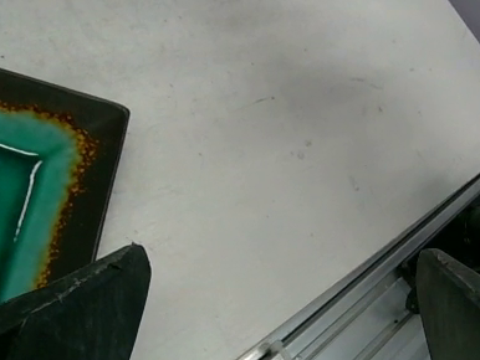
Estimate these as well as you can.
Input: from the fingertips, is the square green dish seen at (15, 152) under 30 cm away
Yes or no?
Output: Yes
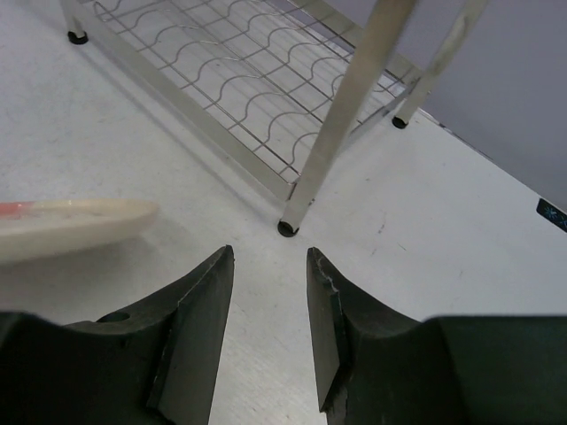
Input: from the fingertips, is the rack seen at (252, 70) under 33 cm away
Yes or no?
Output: No
